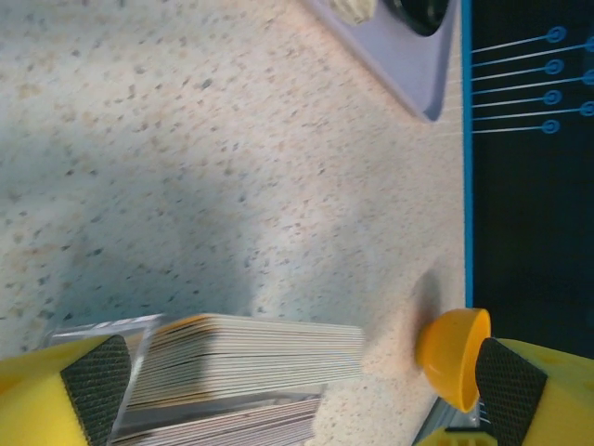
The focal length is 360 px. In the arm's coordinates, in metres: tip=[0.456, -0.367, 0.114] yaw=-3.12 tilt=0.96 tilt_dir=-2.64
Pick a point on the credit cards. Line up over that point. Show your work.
Credit cards: pixel (260, 348)
Spot straight below the gripper: (126, 290)
Gap right in the picture ≈ 0.009 m
Gap up in the picture ≈ -0.008 m
Picture right, in the arm's axes = (cos(yaw), sin(yaw)) = (cos(-3.12), sin(-3.12)) = (-1.000, -0.022)
Picture up, in the arm's axes = (-sin(yaw), cos(yaw)) = (0.022, -1.000)
Move = gap right × picture right + gap up × picture up = 0.009 × (-1.000, -0.022) + (-0.008) × (0.022, -1.000) = (-0.009, 0.008) m
Goal = tip + move = (0.456, -0.367) + (-0.009, 0.008) = (0.447, -0.359) m
Distance to move = √((-0.009)² + 0.008²) = 0.012 m
Lined up before moving (within 0.02 m)? 0.012 < 0.02, so yes
